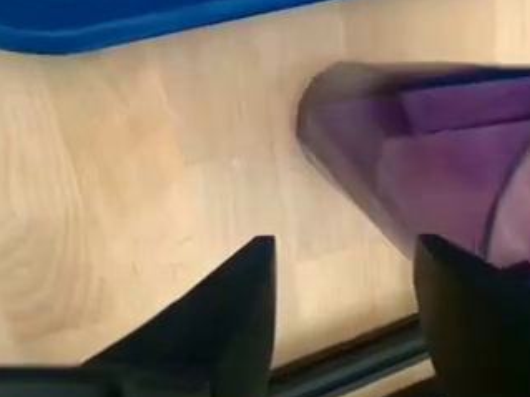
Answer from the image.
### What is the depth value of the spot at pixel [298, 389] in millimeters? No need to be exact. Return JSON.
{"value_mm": 302}

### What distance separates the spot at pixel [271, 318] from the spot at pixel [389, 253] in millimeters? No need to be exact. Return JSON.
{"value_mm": 225}

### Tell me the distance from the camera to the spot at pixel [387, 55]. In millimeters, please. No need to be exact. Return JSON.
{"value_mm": 263}

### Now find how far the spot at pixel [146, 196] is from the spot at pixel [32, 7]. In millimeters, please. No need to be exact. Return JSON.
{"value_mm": 93}

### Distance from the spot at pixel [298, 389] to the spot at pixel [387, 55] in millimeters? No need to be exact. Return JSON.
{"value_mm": 186}

